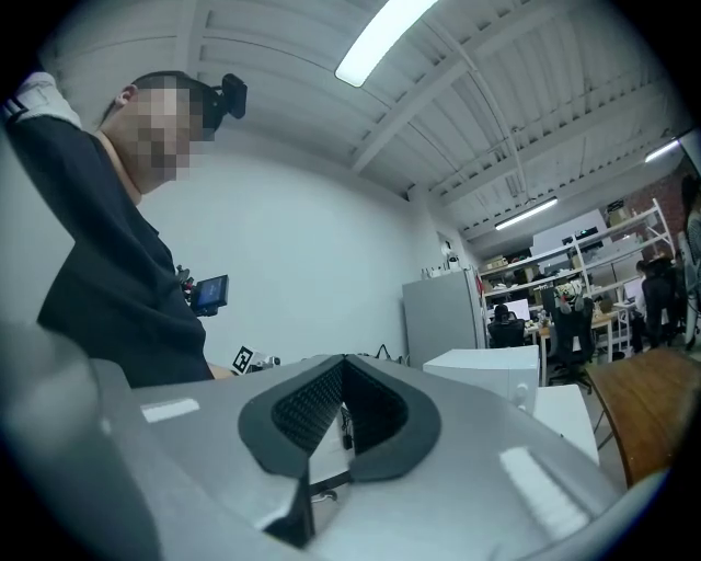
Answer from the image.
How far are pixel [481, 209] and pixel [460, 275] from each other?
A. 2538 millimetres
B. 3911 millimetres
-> A
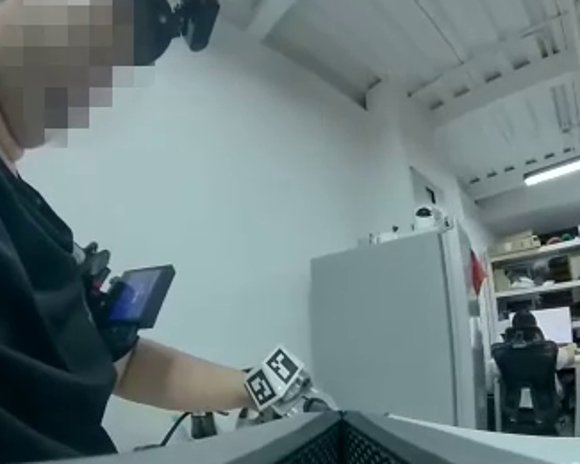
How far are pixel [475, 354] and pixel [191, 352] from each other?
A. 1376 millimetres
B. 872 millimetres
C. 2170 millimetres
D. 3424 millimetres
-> B
